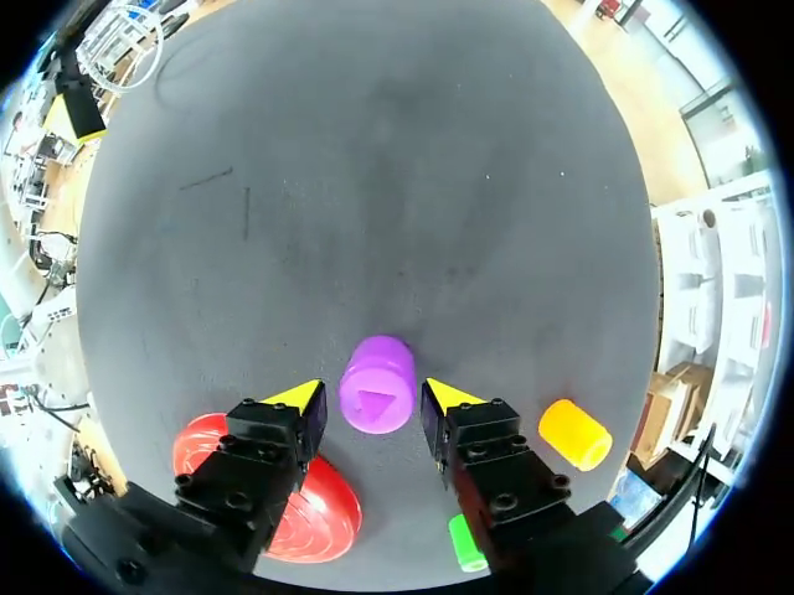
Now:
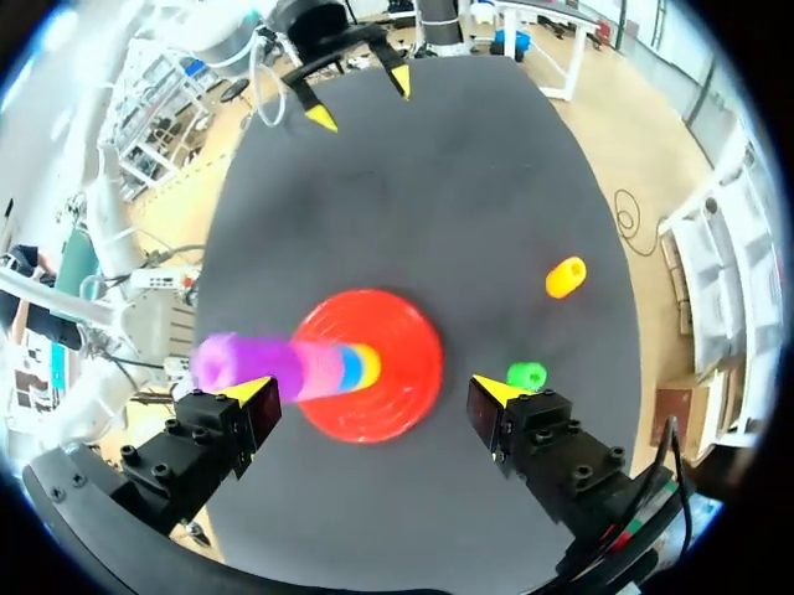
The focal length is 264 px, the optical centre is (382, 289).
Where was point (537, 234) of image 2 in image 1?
[555, 341]
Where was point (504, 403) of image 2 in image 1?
on the gripper
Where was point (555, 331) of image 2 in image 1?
hidden
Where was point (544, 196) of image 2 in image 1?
[584, 251]
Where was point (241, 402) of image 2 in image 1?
on the gripper
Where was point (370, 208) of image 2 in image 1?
[222, 257]
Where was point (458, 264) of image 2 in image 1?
hidden
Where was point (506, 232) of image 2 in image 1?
[498, 338]
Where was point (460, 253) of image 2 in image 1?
hidden
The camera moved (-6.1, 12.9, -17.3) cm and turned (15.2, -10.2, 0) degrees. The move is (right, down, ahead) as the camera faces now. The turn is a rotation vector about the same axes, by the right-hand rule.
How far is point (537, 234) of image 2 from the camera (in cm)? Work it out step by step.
In image 1: (555, 341)
Lens distortion: too large to triangulate
Depth by eye ≈ 27.1 cm
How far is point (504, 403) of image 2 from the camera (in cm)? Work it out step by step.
In image 1: it moves with the camera, so can't triangulate
Depth by eye ≈ 7.7 cm
